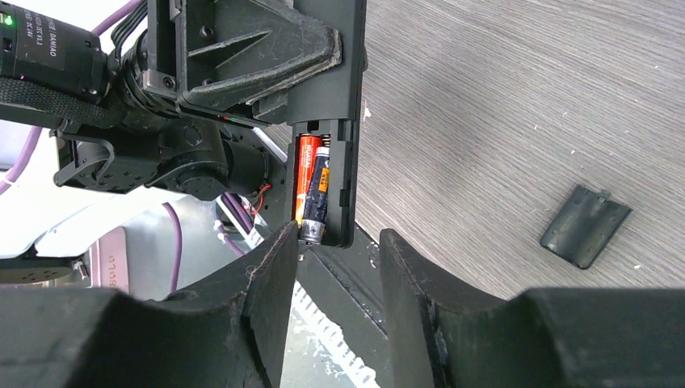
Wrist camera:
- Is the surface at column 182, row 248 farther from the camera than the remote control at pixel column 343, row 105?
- yep
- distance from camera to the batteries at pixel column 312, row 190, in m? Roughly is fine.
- 0.15 m
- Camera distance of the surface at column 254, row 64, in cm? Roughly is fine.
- 17 cm
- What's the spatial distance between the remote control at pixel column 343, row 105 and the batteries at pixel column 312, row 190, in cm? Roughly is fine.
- 4 cm
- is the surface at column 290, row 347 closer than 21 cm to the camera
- nope
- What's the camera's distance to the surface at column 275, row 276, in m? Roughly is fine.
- 0.11 m
